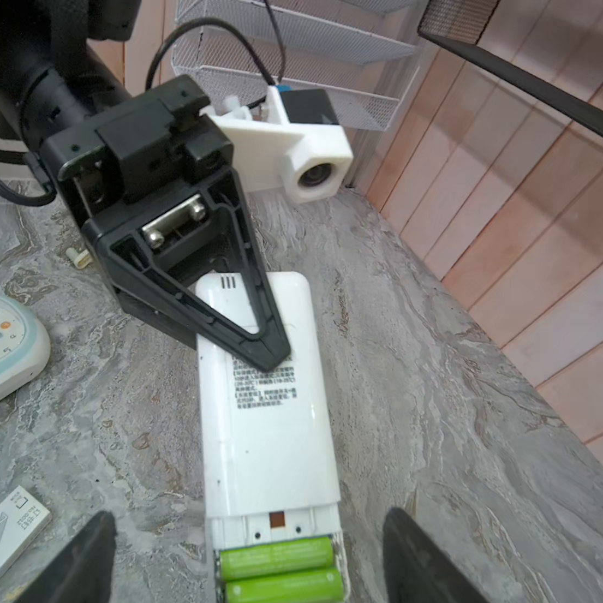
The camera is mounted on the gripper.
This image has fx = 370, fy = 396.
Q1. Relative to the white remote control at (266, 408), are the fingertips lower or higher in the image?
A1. lower

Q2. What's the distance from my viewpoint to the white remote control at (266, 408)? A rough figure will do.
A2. ~0.15 meters

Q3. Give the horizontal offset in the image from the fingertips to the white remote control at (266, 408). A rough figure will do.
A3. right: 0.01 meters

